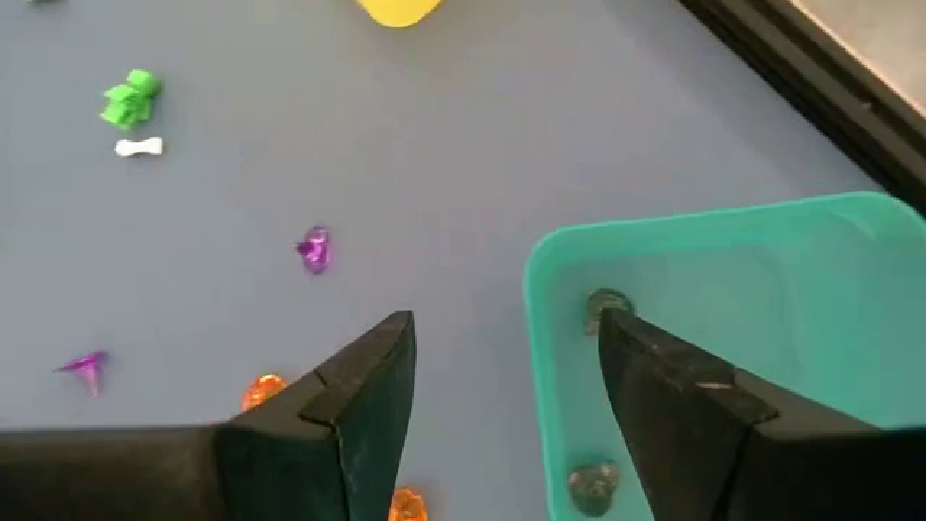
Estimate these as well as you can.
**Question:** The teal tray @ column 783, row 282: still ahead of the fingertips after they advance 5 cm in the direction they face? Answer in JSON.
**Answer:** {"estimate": true}

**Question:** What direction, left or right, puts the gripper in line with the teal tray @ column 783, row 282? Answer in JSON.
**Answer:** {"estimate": "right"}

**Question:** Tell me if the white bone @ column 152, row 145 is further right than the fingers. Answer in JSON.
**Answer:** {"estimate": false}

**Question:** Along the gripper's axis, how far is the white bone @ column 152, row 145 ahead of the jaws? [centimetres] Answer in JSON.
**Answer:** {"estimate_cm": 17.0}

